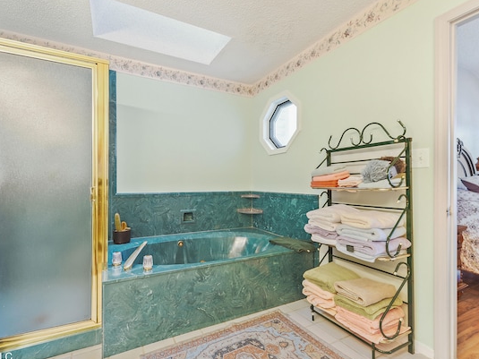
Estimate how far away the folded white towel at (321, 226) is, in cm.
170.1
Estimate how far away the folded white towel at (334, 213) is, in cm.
168.5
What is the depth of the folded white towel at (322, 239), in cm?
172.6
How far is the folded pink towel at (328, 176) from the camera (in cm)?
170.7
